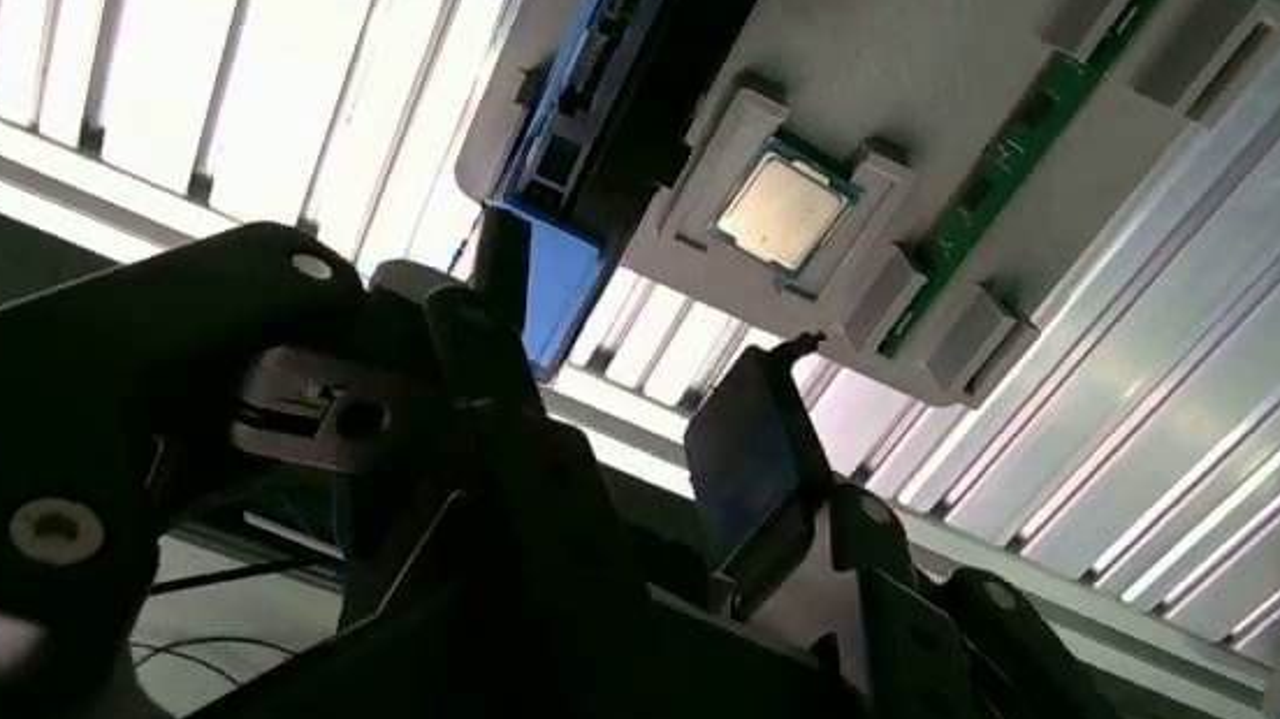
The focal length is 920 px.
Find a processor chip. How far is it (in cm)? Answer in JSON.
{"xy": [787, 205], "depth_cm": 29.6}
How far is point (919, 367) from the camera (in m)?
0.336
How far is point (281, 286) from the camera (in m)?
0.100
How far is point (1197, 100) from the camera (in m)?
0.266
